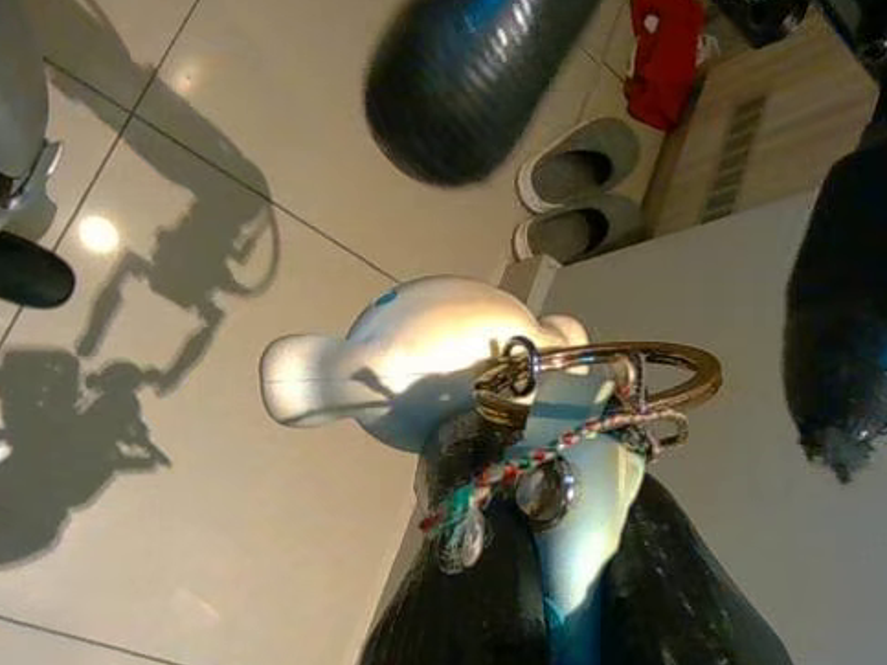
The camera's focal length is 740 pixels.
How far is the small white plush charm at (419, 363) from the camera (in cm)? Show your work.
Actual span ≈ 4.0 cm
Edge pixels: (283, 424), (530, 314)
Span in the image = √((530 - 283)² + (424 - 314)²) = 270 px
Distance = focal length × actual span / span in the image = 740 × 4.0 / 270 = 11.0 cm
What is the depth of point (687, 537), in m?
0.072
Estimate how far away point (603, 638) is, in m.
0.067
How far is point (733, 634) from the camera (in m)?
0.063
